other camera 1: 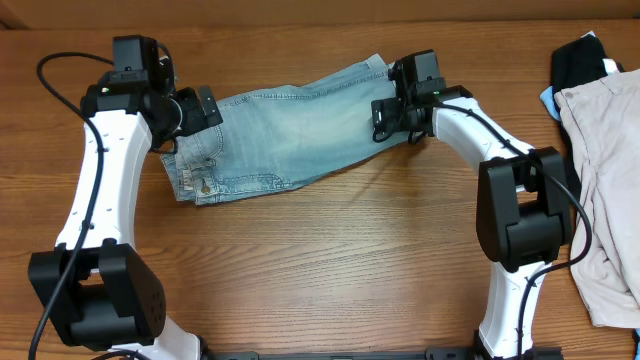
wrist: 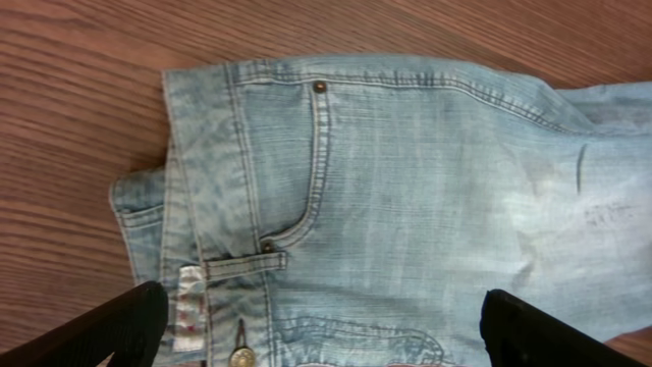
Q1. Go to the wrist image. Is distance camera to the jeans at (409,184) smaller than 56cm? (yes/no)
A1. Yes.

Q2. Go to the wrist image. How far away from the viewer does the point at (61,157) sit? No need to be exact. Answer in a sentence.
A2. The camera's distance to the point at (61,157) comes out to 21cm.

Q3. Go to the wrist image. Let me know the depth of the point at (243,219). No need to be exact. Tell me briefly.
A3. The depth of the point at (243,219) is 21cm.

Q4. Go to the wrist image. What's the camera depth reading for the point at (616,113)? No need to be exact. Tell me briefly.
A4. From the lens, the point at (616,113) is about 30cm away.

